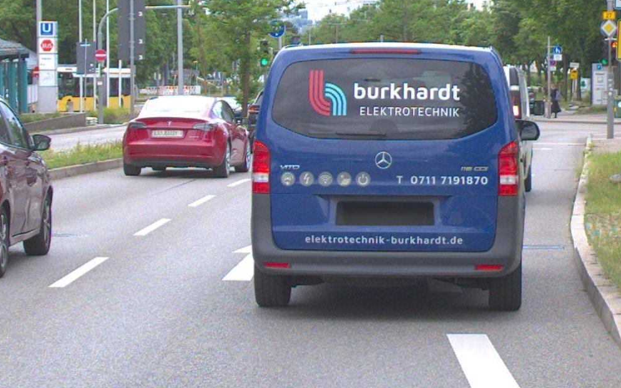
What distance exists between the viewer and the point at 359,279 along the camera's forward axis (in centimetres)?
1392

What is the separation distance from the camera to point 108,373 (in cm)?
1181

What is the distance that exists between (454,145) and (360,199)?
702mm

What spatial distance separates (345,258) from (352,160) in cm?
63

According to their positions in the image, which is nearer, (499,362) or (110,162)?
(499,362)

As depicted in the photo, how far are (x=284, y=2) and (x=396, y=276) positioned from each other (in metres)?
49.9

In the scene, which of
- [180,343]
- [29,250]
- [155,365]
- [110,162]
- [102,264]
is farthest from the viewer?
[110,162]

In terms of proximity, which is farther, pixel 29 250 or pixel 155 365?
pixel 29 250

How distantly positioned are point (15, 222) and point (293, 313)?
3.21 metres

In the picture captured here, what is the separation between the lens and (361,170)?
13921 millimetres

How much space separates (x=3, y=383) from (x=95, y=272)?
6.86 metres

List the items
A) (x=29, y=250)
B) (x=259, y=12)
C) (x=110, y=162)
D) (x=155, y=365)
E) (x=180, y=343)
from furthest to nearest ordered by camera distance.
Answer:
(x=259, y=12)
(x=110, y=162)
(x=29, y=250)
(x=180, y=343)
(x=155, y=365)

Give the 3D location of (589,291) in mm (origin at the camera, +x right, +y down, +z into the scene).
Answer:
(2225, 767, 17119)

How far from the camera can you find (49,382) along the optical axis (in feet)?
37.3

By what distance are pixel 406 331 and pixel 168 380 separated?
2.95 meters

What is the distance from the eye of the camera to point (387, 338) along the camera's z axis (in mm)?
13855

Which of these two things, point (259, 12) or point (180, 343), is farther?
point (259, 12)

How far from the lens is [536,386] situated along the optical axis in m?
11.4

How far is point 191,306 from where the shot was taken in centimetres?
1560

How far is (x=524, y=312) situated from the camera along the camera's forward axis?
14.6 metres

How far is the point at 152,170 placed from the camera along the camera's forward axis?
37.6 m

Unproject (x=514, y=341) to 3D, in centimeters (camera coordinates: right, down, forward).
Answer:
(129, 93, 1355)

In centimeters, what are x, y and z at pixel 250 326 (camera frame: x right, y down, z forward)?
(-39, 86, 1418)
